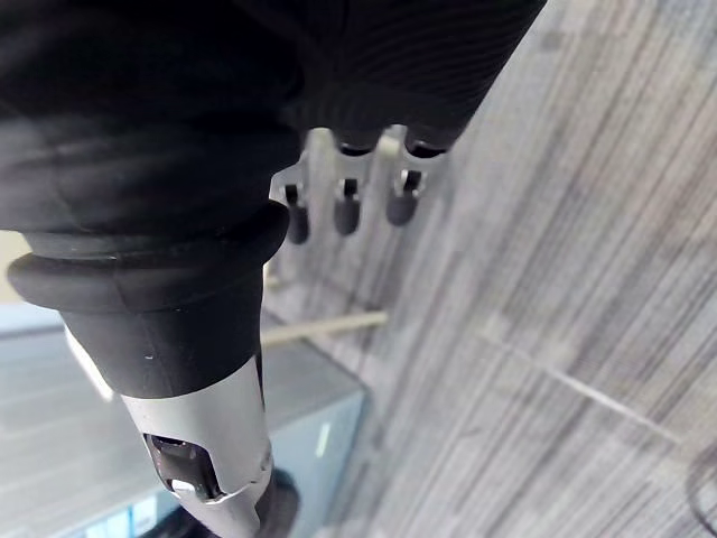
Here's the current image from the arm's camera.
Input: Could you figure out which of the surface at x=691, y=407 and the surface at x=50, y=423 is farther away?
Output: The surface at x=50, y=423.
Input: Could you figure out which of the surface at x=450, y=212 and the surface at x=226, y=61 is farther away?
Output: The surface at x=450, y=212.
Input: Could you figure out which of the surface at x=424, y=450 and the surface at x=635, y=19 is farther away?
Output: The surface at x=424, y=450.
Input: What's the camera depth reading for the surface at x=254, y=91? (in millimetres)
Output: ~44 millimeters.
